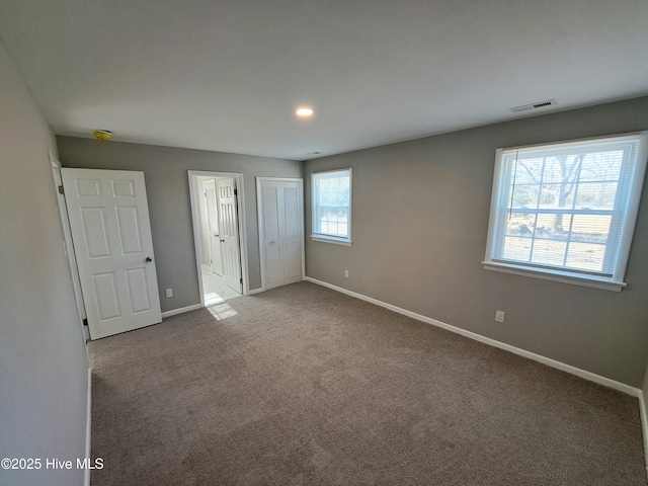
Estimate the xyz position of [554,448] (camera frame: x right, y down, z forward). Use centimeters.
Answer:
(153, 136, 170)

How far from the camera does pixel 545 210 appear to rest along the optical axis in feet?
7.97

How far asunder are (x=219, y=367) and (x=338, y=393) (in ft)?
4.04

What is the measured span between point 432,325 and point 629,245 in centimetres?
196

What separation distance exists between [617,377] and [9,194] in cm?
417

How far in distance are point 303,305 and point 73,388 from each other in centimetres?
275

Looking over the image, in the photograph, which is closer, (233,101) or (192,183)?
(233,101)

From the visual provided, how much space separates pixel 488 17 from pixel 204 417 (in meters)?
2.94

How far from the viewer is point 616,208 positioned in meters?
2.09

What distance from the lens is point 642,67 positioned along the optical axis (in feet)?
4.90

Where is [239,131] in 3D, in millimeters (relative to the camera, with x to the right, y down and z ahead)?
(-909, -1203, 2762)

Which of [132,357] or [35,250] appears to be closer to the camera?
[35,250]

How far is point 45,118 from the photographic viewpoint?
2.20 meters

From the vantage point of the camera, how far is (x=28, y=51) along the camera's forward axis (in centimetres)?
126

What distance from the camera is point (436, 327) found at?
331cm

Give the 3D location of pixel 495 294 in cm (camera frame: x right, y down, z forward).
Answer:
(186, 56, 279)

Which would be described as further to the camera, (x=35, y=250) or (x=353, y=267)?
(x=353, y=267)

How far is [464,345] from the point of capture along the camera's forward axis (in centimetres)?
288

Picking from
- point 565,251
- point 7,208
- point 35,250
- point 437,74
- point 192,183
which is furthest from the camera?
point 192,183

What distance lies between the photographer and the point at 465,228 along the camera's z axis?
2.93 meters

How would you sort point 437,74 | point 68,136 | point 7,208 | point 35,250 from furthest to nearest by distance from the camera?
1. point 68,136
2. point 437,74
3. point 35,250
4. point 7,208

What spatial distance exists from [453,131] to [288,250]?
3.34 metres

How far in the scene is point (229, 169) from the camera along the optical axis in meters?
4.06
